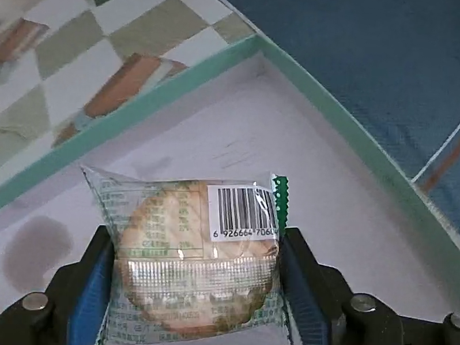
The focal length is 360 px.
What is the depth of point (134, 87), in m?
0.233
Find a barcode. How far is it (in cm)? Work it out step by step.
Location: (240, 211)
Edge pixels: (210, 212), (274, 211)
Size in the image = √((274 - 210)² + (212 - 211)²) = 64 px
Actual size ≈ 2.0 cm
Depth = focal length × actual size / size in the image = 360 × 2.0 / 64 = 11.2 cm
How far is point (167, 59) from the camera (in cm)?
23.7
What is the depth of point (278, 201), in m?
0.113
